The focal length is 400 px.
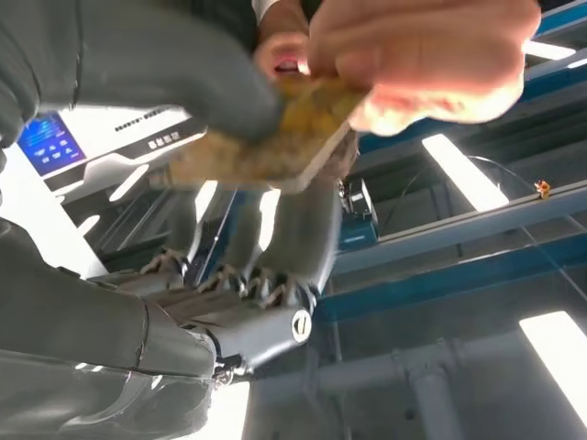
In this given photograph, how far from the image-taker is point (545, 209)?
2.331m

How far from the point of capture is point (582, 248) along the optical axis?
2161 mm

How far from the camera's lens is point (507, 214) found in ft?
7.802

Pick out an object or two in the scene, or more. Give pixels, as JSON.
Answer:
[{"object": "card", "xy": [270, 146]}]

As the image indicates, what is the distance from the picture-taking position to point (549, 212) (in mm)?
2333

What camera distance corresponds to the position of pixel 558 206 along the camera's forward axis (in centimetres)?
231.0

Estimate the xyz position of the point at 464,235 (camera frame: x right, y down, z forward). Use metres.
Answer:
(1.038, 0.093, 2.456)

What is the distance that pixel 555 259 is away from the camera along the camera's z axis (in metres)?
2.233

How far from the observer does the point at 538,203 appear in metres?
2.321

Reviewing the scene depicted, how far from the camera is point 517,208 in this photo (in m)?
2.356
